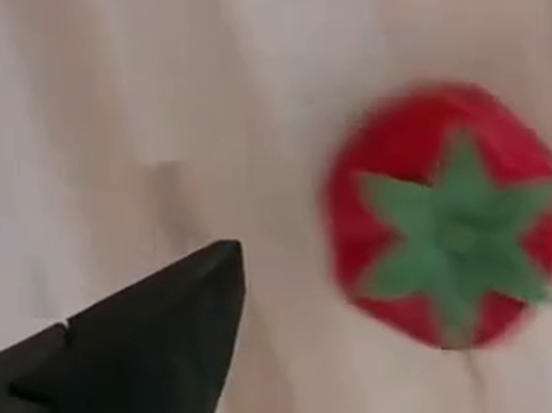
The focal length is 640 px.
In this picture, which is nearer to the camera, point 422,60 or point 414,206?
point 414,206

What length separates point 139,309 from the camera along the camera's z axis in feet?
0.270

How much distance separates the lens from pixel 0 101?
0.727 ft

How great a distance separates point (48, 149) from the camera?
22.1cm

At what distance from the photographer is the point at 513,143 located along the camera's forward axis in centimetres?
13.8

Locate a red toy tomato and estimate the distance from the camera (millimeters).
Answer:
(450, 216), 134 millimeters

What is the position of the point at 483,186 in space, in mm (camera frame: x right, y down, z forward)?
(44, -4, 133)

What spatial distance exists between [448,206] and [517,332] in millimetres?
81

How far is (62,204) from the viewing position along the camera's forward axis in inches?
8.78

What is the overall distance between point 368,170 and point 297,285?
73 millimetres

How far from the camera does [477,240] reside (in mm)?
133

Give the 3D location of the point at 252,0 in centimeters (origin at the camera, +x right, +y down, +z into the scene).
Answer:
(-0.7, -6.2, 19.6)

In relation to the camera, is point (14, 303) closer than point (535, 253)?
No

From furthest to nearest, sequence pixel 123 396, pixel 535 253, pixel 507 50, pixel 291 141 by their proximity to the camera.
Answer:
pixel 291 141 → pixel 507 50 → pixel 535 253 → pixel 123 396

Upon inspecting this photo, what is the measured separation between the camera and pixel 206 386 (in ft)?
0.313

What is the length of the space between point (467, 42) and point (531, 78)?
0.071 ft

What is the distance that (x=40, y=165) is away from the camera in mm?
222

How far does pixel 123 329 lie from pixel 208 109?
0.135m
